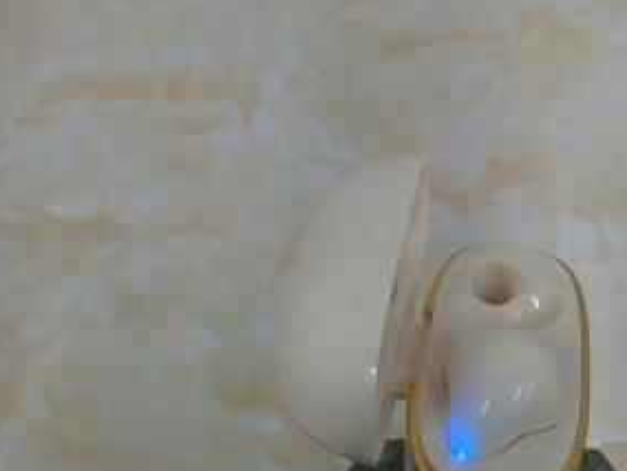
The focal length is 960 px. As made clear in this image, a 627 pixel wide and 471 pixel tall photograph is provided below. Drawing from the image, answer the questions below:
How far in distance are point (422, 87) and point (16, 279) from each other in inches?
5.87

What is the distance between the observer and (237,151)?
33.7cm

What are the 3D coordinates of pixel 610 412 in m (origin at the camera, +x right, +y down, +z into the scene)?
(0.094, 0.056, 0.290)

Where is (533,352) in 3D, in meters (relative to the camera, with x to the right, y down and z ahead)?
(0.027, 0.014, 0.115)

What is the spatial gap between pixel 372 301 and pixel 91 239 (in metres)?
0.23

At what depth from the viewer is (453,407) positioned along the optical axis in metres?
0.11

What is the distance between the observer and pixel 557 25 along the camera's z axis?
337 millimetres

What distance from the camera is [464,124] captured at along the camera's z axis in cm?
32.9

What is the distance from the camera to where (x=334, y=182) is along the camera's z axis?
32.9cm

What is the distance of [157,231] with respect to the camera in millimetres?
331

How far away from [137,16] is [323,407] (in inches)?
10.54

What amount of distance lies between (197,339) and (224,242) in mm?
34

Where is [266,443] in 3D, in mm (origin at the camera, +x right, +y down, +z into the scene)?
(-14, 66, 302)

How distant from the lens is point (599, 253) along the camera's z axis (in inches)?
12.11

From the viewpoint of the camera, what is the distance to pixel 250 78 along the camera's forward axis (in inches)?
13.62

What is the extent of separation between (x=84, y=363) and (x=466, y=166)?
5.51 inches

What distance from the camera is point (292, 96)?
342 mm
